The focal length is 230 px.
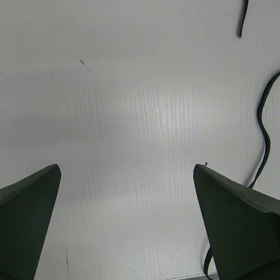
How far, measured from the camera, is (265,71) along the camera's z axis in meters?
0.269

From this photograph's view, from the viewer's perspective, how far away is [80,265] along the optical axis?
26.7 cm

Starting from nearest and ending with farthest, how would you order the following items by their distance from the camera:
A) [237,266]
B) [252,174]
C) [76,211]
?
[237,266]
[76,211]
[252,174]

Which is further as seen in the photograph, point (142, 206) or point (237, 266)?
point (142, 206)

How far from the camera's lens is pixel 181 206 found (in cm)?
27.7

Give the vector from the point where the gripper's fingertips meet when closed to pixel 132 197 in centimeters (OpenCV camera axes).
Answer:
(0.5, 4.6, 11.7)

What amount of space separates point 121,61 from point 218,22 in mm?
115

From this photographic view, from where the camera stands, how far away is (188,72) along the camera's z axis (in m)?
0.255

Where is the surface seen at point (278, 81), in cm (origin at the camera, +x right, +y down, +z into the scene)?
(15.9, -6.8, 27.3)

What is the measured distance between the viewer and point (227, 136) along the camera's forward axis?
273 millimetres

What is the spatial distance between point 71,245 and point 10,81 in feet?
0.651

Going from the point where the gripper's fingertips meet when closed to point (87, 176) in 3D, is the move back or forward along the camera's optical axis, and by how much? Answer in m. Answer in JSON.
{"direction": "forward", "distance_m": 0.105}

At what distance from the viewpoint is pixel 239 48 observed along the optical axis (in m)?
0.261

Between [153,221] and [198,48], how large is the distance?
20.6 centimetres

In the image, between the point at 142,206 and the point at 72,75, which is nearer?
the point at 72,75

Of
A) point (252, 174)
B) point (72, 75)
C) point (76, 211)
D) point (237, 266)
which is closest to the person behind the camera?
point (237, 266)

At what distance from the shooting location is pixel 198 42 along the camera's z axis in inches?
9.97

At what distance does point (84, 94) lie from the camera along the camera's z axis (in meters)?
0.241

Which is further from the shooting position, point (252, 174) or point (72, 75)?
point (252, 174)

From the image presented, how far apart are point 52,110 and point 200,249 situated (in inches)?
9.78

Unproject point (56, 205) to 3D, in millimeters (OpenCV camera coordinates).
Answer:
(-97, 75, 251)

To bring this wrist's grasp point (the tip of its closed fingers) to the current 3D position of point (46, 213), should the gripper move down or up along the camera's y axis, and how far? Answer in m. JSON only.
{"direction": "down", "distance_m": 0.019}

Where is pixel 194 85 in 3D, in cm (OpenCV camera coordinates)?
(5.9, -6.0, 25.9)

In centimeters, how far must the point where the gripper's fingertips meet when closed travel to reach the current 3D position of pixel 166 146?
12.3

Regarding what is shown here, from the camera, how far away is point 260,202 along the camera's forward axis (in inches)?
3.38

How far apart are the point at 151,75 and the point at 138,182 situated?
0.400 ft

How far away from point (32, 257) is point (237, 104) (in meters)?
0.252
